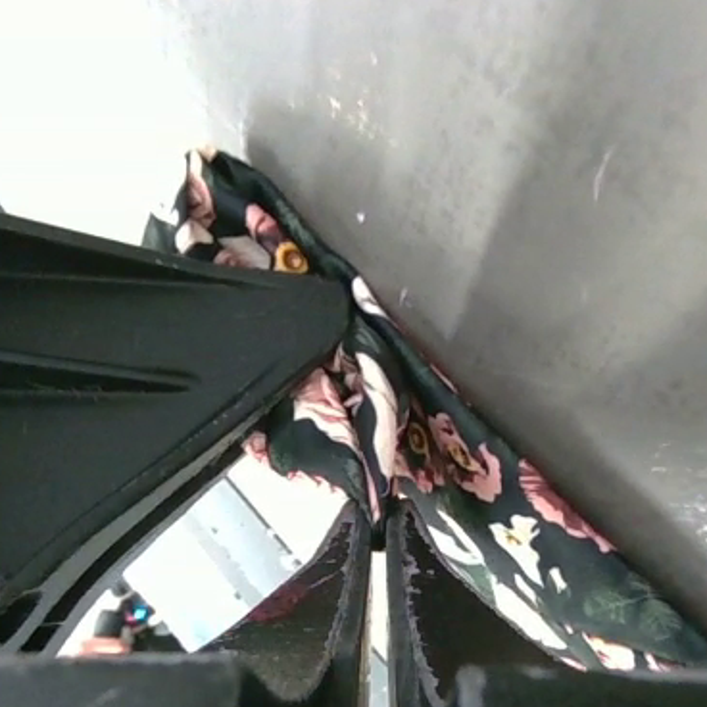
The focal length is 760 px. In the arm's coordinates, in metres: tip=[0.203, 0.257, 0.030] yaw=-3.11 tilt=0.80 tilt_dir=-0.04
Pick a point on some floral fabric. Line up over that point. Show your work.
Floral fabric: pixel (377, 429)
Going straight down, the gripper lands at: (416, 486)
Gap right in the picture ≈ -0.002 m
Gap up in the picture ≈ 0.024 m
Picture right, in the arm's axes = (cos(yaw), sin(yaw)) = (cos(-3.11), sin(-3.11)) = (-1.000, -0.032)
Picture up, in the arm's axes = (-sin(yaw), cos(yaw)) = (0.032, -1.000)
Move = gap right × picture right + gap up × picture up = -0.002 × (-1.000, -0.032) + 0.024 × (0.032, -1.000) = (0.003, -0.024) m
New position = tip + move = (0.203, 0.257) + (0.003, -0.024) = (0.206, 0.233) m
Length of the move = √(0.003² + (-0.024)²) = 0.024 m
Lined up to begin with (within 0.02 m)? 0.024 ≥ 0.02, so no
